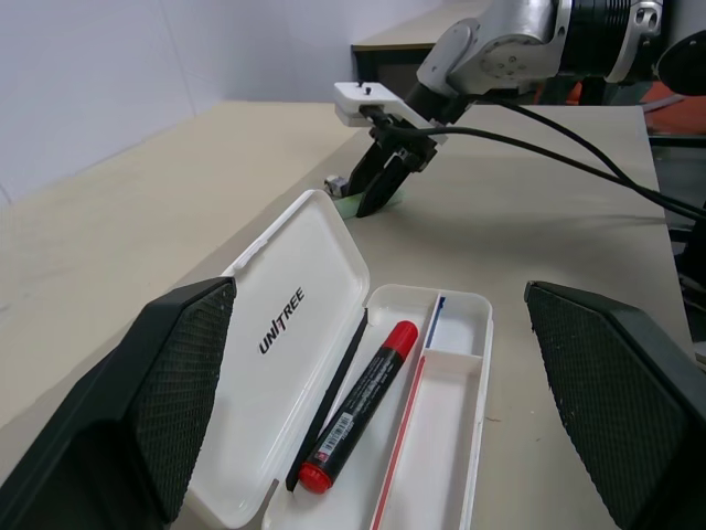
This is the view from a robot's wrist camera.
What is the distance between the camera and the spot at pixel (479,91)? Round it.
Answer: 36 centimeters
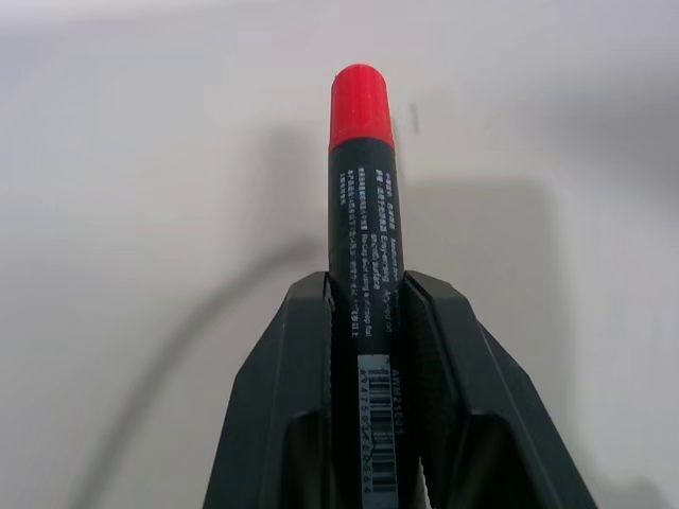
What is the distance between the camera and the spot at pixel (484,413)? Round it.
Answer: 6 centimeters
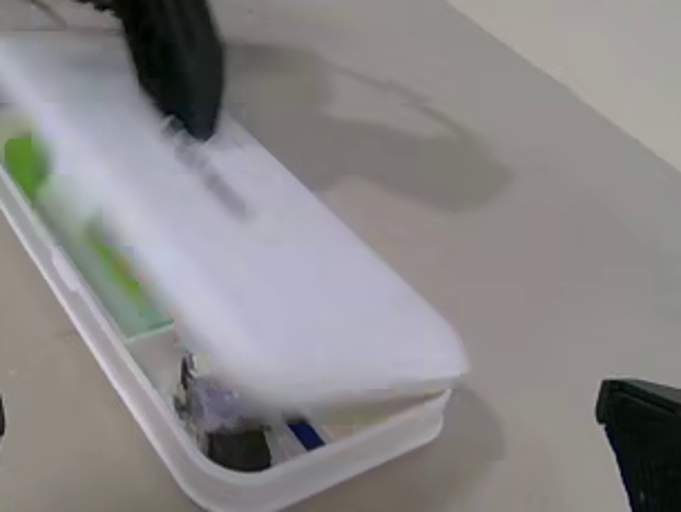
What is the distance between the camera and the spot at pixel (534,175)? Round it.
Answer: 40 centimeters
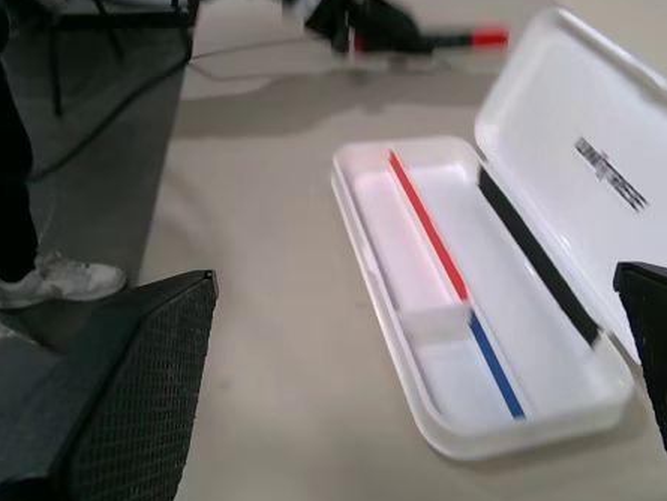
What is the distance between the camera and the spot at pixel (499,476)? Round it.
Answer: 21 centimeters
